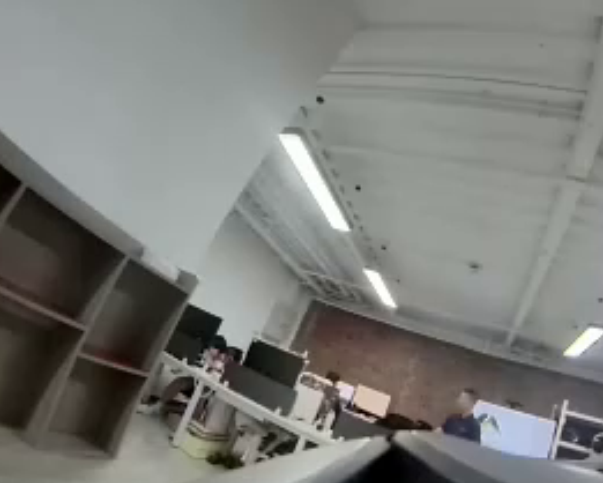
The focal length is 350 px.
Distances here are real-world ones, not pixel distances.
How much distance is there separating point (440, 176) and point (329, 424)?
2.302 metres

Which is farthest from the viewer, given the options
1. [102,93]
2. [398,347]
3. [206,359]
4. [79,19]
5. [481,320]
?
[398,347]

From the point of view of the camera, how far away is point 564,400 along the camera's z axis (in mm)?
3837

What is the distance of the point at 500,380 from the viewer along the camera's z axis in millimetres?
4497

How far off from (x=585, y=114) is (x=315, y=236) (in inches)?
147.28

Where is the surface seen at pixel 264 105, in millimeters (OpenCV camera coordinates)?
(-155, -538, 1357)

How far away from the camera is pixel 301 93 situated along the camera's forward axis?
4.978ft

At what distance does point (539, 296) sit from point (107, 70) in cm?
415.3

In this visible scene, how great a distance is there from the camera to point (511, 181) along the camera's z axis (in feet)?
7.019

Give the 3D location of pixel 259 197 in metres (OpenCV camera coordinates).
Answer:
(-0.519, -0.546, 4.366)

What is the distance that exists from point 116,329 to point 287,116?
1.054 m

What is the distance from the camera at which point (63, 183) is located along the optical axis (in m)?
0.837

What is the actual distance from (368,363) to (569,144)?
14.803 ft

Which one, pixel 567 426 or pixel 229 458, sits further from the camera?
pixel 567 426

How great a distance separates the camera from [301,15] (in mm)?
1368

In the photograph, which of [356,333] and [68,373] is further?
[356,333]

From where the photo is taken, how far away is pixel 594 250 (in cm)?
220.6

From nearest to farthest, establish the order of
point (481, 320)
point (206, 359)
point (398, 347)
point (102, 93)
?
point (102, 93), point (206, 359), point (481, 320), point (398, 347)

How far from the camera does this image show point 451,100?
73.83 inches

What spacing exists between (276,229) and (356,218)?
1.494m

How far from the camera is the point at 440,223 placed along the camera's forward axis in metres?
3.046

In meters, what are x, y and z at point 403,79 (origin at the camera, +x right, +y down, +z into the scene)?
(0.577, -0.979, 1.930)

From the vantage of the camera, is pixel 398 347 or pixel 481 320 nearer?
pixel 481 320
